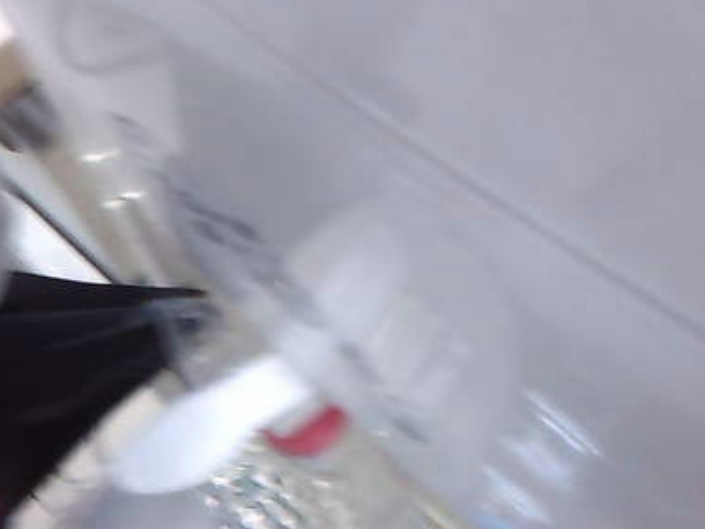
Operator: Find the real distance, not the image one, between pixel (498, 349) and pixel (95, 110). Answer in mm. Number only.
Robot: 106
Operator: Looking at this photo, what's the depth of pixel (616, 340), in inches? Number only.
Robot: 3.3
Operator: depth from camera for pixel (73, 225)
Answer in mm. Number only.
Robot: 470
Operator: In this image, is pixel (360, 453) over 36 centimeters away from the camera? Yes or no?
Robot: No
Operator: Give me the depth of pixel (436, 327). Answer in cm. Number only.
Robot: 11.4
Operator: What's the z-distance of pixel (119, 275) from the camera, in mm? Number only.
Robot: 480
